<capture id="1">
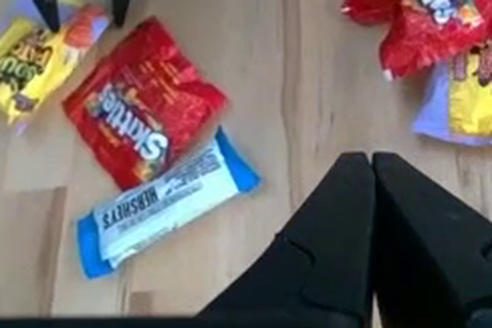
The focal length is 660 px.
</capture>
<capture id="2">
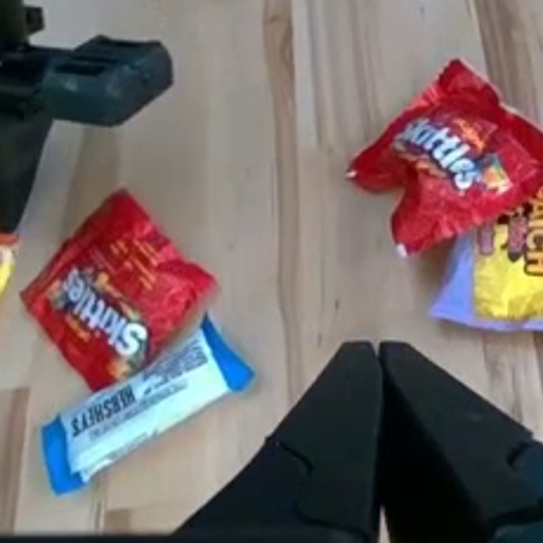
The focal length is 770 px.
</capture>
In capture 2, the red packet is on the left.
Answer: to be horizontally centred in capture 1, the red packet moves right.
